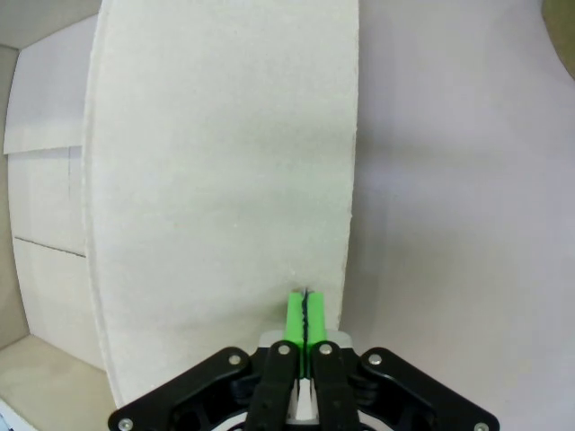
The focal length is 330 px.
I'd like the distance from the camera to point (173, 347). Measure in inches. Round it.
5 inches.
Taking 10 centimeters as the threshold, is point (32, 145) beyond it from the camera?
Yes.
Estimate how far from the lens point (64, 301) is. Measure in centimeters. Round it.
26 centimeters.
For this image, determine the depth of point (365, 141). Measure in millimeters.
186 millimeters.
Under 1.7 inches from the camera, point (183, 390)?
No.
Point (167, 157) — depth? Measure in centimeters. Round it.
12 centimeters.
